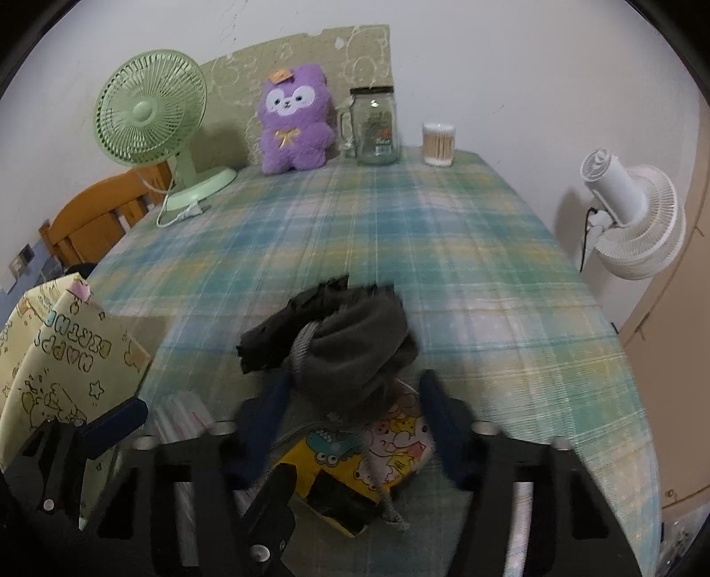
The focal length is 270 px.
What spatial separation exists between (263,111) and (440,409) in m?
0.53

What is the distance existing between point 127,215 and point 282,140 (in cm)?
58.9

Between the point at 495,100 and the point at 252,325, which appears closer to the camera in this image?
the point at 252,325

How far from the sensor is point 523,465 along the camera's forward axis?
2.23 inches

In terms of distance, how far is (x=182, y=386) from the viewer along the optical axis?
16.3 centimetres

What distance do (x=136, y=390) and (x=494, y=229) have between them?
36.6 centimetres

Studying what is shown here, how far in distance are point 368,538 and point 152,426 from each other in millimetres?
157

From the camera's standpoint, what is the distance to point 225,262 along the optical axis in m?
0.26

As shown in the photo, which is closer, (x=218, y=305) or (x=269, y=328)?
(x=269, y=328)

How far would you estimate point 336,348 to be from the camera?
0.11m

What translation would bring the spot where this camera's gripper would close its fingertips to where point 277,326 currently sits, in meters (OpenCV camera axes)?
(-0.043, -0.025, 0.017)

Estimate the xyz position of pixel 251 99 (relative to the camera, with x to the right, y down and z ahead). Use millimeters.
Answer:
(-209, -427, 419)

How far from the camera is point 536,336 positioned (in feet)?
0.53

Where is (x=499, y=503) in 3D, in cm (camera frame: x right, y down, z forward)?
(3.4, 4.5, 4.4)

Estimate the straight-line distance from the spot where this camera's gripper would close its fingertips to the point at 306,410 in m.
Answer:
0.04

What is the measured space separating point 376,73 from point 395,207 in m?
0.34

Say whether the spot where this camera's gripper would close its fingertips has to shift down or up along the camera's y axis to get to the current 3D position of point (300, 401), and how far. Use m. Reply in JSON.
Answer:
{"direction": "down", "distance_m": 0.019}

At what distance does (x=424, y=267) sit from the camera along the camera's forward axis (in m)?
0.22

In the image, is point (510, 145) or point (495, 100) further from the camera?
point (510, 145)

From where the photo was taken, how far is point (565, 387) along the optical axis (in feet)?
0.43

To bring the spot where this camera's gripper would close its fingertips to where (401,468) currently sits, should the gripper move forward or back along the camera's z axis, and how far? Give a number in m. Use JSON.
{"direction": "back", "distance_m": 0.031}

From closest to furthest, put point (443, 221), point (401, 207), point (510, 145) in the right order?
1. point (443, 221)
2. point (401, 207)
3. point (510, 145)

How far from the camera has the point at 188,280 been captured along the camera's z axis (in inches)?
9.88

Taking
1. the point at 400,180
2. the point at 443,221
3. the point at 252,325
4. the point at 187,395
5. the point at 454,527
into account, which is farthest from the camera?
the point at 400,180

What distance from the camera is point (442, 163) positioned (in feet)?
1.30

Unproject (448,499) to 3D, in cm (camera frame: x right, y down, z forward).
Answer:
(4.7, 9.5, 10.3)

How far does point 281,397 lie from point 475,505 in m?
0.08
